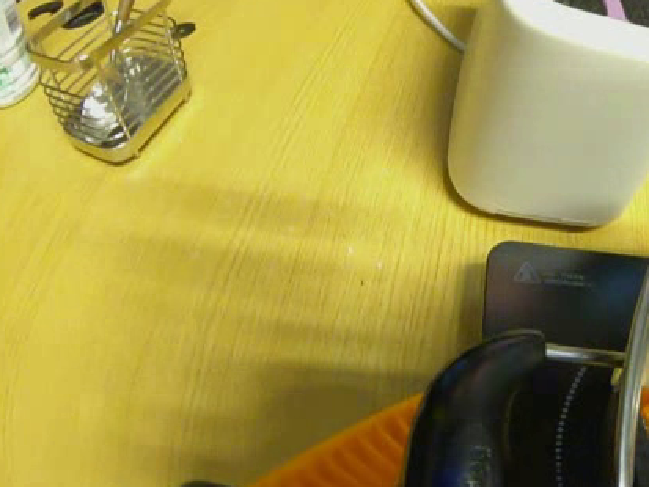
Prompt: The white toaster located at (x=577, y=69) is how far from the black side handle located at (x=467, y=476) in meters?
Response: about 0.195 meters

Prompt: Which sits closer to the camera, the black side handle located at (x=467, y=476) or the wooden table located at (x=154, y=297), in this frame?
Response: the black side handle

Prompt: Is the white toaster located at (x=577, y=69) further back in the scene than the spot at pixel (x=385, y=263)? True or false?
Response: false

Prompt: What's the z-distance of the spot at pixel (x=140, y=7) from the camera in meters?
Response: about 0.330 meters

